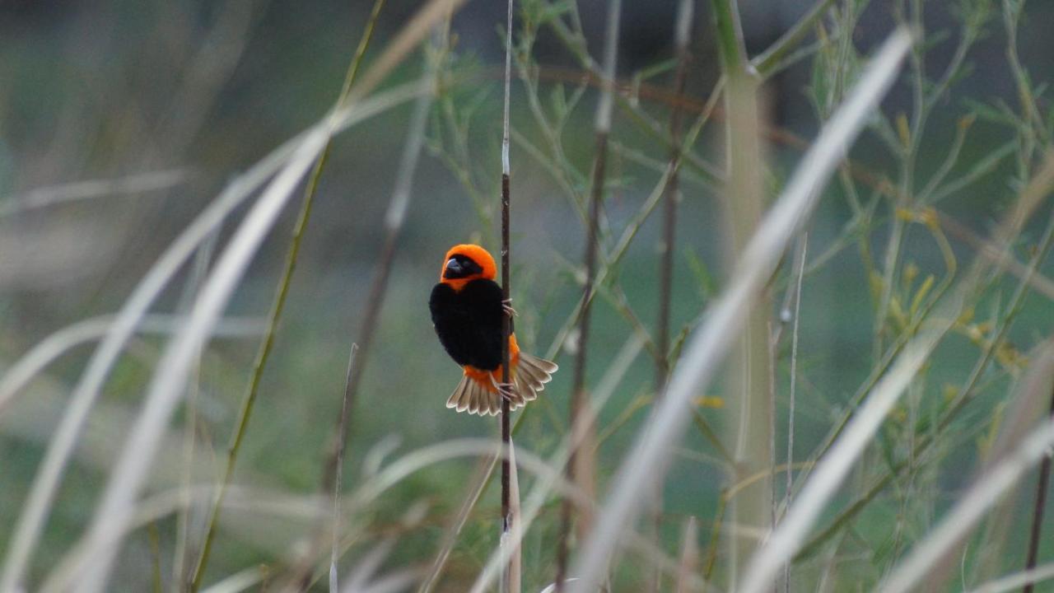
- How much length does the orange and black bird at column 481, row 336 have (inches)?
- approximately 4.3 in
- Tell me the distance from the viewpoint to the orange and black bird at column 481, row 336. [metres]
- approximately 1.061 m
